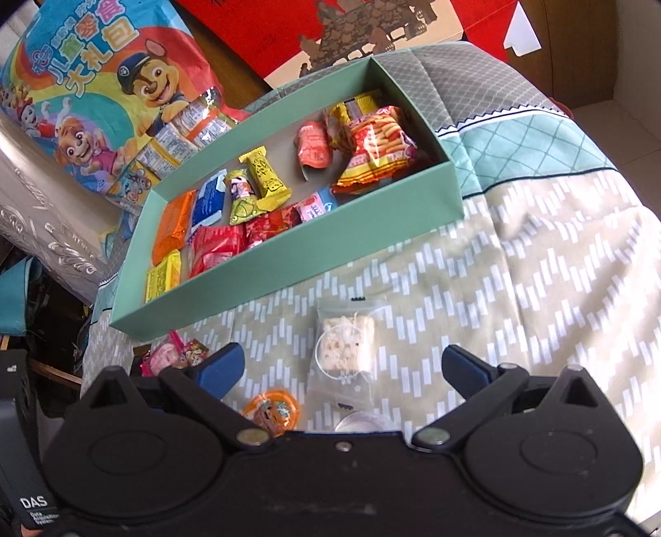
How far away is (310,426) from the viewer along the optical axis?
0.191 m

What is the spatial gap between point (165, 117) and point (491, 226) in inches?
19.00

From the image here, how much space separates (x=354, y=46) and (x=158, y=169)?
1.267 ft

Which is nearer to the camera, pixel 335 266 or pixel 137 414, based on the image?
pixel 137 414

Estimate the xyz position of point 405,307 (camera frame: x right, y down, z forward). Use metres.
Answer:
(0.042, 0.023, 0.202)

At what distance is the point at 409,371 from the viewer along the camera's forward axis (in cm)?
18.1

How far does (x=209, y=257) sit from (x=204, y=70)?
12.99 inches

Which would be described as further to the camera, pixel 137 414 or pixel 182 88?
pixel 182 88

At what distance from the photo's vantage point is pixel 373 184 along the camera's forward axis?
0.231 metres

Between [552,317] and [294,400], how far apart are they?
18.1 cm

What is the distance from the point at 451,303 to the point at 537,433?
142 millimetres

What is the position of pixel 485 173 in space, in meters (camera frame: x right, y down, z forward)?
(0.116, -0.080, 0.221)

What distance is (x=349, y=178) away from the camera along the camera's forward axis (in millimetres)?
230

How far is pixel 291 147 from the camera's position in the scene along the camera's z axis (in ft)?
1.178

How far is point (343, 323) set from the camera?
201 mm

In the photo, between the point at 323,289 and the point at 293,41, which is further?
the point at 293,41

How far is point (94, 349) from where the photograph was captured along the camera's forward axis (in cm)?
39.7

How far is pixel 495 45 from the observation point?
0.419 meters

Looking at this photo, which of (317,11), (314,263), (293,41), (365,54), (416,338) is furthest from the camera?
(365,54)

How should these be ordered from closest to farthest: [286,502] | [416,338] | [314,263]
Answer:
[286,502]
[416,338]
[314,263]

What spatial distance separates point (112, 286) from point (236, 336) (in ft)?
1.148

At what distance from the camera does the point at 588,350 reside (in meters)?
0.124

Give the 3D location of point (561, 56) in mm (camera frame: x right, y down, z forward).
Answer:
(682, -673, 587)
